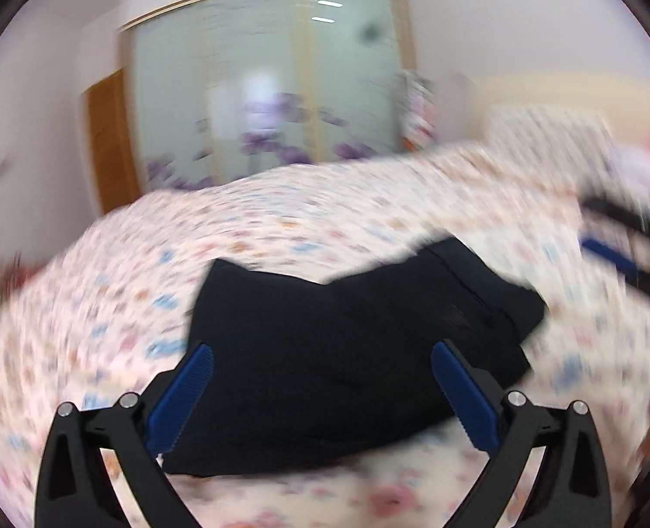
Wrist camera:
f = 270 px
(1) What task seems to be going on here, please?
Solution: Handling or folding black fabric
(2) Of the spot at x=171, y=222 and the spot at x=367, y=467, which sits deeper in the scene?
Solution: The spot at x=171, y=222.
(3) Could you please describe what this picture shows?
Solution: A gripper with blue-padded jaws is held over a bed with a floral cover, where a piece of black fabric is lying, with floral-decorated glass panels in the background.
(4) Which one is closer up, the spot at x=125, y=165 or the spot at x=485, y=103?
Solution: The spot at x=485, y=103.
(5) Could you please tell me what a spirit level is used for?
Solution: Checking whether a surface is level
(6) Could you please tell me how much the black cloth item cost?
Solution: I can't tell its price from the photo.
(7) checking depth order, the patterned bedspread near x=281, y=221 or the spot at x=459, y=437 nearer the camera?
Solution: The spot at x=459, y=437.
